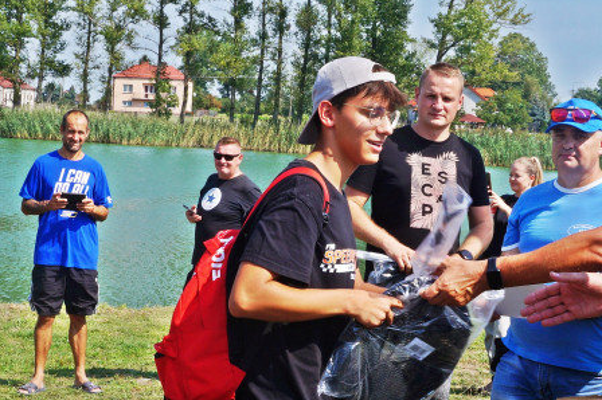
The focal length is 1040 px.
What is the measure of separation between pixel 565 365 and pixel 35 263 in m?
5.29

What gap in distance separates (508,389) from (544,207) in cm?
82

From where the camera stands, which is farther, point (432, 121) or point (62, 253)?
point (62, 253)

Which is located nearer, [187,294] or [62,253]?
[187,294]

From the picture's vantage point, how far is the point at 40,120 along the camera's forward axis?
144 feet

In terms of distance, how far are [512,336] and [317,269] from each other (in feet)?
5.57

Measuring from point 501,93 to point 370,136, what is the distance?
7399cm

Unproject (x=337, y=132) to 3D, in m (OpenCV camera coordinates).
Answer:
(0.11, -0.21, 3.19)

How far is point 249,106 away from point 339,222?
2164 inches

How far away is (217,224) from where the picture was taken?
8.55m

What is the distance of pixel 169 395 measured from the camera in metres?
3.13

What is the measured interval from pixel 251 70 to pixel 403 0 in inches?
348

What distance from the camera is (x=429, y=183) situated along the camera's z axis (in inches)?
226

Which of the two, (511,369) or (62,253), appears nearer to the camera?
(511,369)

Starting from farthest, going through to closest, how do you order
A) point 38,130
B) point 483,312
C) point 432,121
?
point 38,130
point 432,121
point 483,312

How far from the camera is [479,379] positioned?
9956 mm

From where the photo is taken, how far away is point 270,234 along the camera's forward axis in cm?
291

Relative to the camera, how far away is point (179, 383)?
10.1 feet

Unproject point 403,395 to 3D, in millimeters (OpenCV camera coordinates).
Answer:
(301, 575, 3068)

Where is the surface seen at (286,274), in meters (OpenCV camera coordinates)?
(-0.04, 0.21, 2.87)

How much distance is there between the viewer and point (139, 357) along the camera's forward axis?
33.3ft

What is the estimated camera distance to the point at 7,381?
879cm

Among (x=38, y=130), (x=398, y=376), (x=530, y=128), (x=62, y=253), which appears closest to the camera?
(x=398, y=376)
